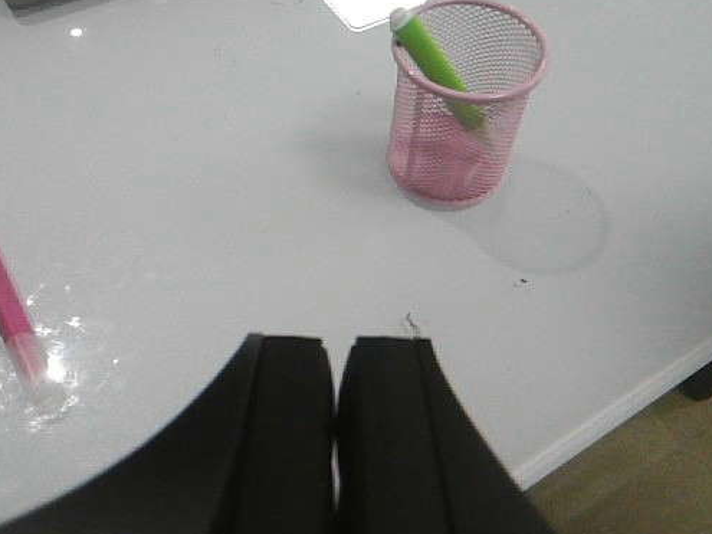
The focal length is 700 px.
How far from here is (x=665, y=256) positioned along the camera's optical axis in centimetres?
44.5

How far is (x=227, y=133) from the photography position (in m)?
0.485

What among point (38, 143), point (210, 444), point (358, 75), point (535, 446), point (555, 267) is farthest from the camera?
point (358, 75)

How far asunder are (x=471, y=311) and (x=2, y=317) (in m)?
0.264

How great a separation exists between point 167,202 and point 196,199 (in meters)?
0.018

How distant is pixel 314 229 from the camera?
0.444 meters

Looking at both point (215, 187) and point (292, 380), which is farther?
point (215, 187)

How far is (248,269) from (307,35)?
220 millimetres

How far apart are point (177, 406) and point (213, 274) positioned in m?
0.083

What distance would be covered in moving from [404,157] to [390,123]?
6.5 cm

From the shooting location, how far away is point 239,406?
0.092 meters

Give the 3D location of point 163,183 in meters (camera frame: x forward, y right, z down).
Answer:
(0.459, -0.127, -0.055)

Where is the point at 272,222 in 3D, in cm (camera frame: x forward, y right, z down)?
(44.6, -5.3, -2.8)

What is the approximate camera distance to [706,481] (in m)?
1.149

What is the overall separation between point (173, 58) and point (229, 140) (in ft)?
0.317

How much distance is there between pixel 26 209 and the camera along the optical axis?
0.444 m

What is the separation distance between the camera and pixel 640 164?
19.10 inches

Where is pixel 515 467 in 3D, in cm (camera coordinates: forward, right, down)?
(37.0, 8.1, 10.1)

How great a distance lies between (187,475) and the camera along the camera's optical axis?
0.077 metres

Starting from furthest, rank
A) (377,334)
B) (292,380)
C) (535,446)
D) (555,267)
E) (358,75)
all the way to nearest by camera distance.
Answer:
(358,75) > (555,267) > (377,334) > (535,446) > (292,380)

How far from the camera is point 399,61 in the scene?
38.6 cm

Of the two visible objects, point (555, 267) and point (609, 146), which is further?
point (609, 146)

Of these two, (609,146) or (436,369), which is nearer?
(436,369)
